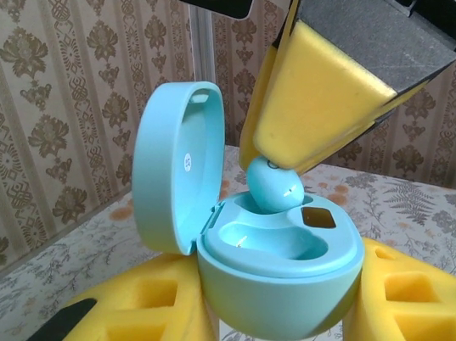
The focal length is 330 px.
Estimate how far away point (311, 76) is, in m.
0.090
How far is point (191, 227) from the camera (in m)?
0.081
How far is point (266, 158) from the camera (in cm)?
10.1
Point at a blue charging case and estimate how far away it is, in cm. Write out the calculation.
Pixel: (280, 273)
Endpoints: (140, 125), (339, 321)
Size in the image = √((339 - 140)² + (321 - 125)²) = 279 px
Physical size ≈ 5.6 cm
Distance = focal length · physical size / size in the image = 330 · 5.6 / 279 = 6.6 cm
